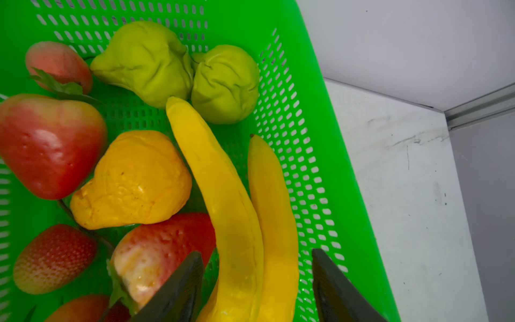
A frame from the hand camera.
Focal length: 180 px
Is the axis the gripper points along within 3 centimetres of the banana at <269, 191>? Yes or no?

yes

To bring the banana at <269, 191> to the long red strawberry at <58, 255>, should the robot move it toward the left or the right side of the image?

left

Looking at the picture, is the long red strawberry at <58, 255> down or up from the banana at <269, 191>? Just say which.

down

